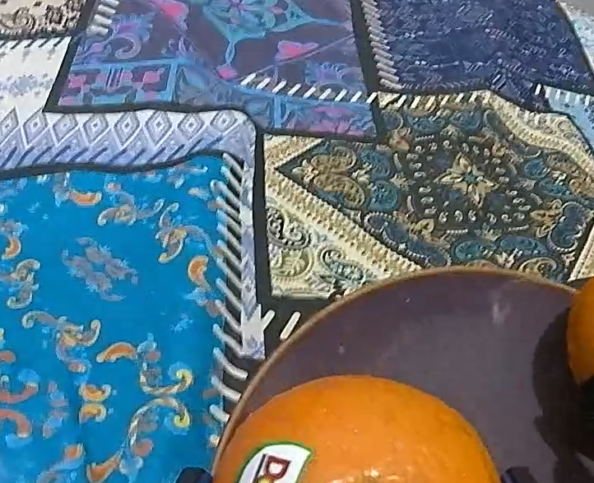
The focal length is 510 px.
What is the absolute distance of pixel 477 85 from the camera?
0.334 meters

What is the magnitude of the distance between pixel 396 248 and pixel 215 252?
91mm

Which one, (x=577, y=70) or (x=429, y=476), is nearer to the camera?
(x=429, y=476)

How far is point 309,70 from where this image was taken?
1.093 feet

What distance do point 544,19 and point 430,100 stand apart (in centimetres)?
20.4

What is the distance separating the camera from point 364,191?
0.867 feet

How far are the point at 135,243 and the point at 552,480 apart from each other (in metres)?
0.182

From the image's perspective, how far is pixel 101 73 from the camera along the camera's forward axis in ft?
0.890

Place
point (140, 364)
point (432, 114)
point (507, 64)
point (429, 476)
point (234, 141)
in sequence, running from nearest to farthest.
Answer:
point (429, 476) → point (140, 364) → point (234, 141) → point (432, 114) → point (507, 64)

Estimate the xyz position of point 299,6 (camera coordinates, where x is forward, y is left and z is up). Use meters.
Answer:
(0.375, 0.003, 0.189)

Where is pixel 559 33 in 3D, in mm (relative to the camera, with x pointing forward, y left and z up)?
(406, -236, 210)

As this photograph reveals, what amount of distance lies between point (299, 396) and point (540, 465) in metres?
0.102

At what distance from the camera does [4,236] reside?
0.200 m

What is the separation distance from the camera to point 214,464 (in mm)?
134

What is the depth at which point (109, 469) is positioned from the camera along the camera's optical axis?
0.128 metres

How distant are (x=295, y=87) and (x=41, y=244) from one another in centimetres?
18.6

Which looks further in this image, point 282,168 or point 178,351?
point 282,168

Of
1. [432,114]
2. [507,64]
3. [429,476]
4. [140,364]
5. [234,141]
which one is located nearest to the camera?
[429,476]

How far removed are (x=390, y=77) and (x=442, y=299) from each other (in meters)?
0.218

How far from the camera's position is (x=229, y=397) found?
15.3cm

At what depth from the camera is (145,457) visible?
129 mm

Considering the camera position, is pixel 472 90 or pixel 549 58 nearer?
pixel 472 90

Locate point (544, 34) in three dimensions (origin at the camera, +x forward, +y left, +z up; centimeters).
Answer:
(40.1, -21.6, 20.3)
